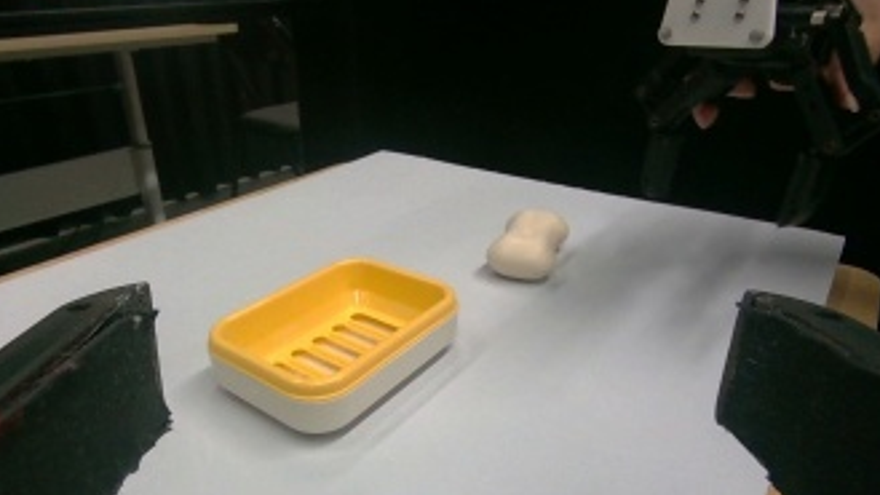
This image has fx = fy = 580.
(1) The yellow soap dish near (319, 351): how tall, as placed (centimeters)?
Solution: 3.7
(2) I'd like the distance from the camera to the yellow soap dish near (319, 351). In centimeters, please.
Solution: 33.6
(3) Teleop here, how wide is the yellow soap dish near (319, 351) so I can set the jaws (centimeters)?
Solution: 13.5
